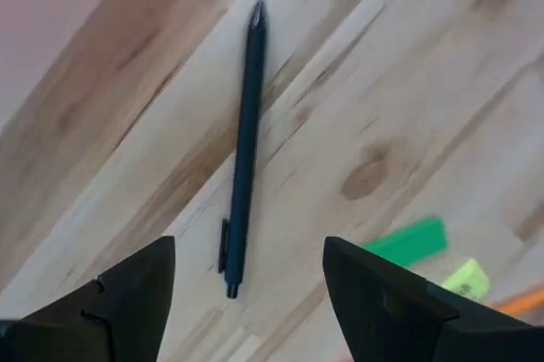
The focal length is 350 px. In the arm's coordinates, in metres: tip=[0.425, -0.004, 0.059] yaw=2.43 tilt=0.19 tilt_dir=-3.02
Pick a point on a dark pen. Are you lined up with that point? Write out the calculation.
Dark pen: pixel (243, 159)
Where the gripper would land: (226, 203)
Gap right in the picture ≈ 0.008 m
Gap up in the picture ≈ 0.023 m
Picture right, in the arm's axes = (cos(yaw), sin(yaw)) = (cos(2.43), sin(2.43)) = (-0.757, 0.653)
Picture up, in the arm's axes = (-sin(yaw), cos(yaw)) = (-0.653, -0.757)
Move = gap right · picture right + gap up · picture up = 0.008 · (-0.757, 0.653) + 0.023 · (-0.653, -0.757) = (-0.021, -0.012) m
Goal = tip + move = (0.425, -0.004) + (-0.021, -0.012) = (0.404, -0.016) m
Length of the move = √((-0.021)² + (-0.012)²) = 0.024 m
Lined up (within 0.02 m)? 0.024 ≥ 0.02, so no
